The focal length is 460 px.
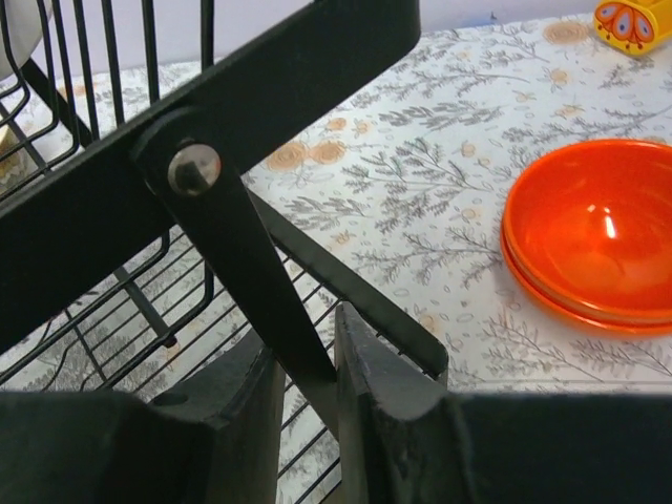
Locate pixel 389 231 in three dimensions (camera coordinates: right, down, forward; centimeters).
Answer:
(3.9, -1.5, 34.7)

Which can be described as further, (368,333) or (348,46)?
(368,333)

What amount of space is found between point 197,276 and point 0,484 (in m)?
0.34

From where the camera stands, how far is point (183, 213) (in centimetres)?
7.3

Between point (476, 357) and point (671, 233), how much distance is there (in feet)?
0.40

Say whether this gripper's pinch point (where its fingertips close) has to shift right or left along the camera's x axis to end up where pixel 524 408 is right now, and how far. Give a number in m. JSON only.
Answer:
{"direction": "right", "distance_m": 0.025}

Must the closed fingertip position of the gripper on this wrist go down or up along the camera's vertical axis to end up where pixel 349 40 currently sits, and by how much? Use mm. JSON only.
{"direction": "up", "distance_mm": 59}

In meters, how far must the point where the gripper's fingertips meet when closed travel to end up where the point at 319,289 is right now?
0.18

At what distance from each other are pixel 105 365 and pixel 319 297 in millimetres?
168

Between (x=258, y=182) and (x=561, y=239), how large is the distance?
0.827ft

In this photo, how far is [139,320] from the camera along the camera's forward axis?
0.34 metres

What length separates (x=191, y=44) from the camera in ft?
1.83

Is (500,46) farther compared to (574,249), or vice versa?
(500,46)

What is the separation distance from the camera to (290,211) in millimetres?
380

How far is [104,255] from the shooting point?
75 millimetres

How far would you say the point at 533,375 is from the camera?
26.7 cm

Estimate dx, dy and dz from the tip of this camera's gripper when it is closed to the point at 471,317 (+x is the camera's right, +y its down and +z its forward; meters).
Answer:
(0.096, 0.022, 0.146)

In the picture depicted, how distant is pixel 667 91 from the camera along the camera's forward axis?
374 millimetres

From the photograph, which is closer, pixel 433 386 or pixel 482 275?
pixel 433 386

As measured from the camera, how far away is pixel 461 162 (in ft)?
1.23

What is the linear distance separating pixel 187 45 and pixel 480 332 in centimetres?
49.3

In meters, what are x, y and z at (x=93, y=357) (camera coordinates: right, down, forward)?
(-0.183, 0.080, 0.331)

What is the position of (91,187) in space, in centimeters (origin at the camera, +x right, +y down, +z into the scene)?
(-3.8, -1.0, 6.8)

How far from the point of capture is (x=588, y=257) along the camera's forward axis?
261 millimetres

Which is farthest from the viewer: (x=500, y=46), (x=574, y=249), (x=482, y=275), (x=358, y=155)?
(x=500, y=46)

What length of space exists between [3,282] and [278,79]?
56 mm

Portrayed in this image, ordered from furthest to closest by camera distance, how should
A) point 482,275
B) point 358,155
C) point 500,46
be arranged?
point 500,46 > point 358,155 > point 482,275
